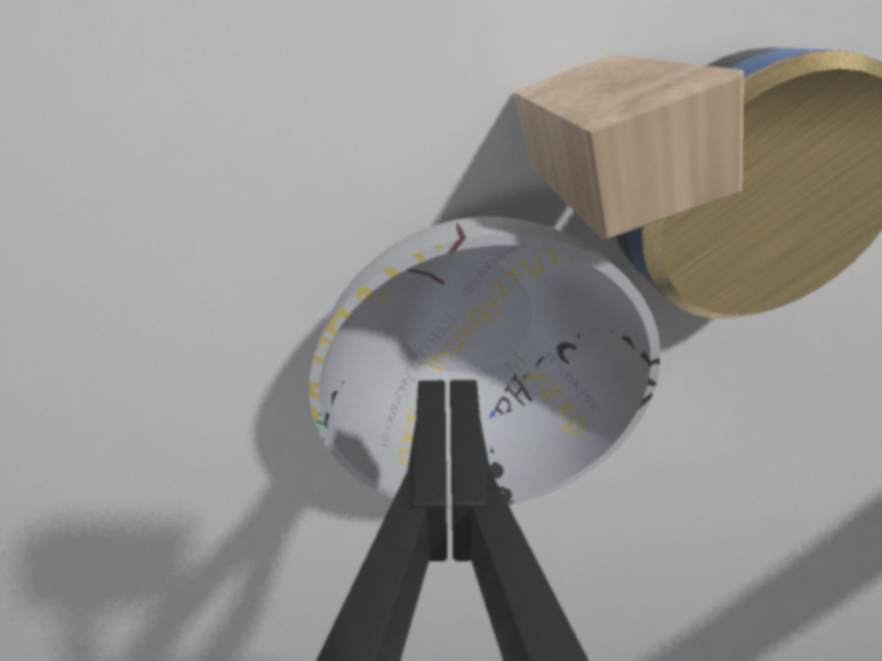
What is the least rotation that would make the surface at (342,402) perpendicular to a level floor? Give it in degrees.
14
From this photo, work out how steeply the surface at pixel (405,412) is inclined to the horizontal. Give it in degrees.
54
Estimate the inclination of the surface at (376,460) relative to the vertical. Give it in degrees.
6
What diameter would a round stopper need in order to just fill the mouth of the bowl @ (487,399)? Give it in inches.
4
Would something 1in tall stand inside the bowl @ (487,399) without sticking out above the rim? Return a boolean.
True
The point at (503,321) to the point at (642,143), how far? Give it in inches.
4
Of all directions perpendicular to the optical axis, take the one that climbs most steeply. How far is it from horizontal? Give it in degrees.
33
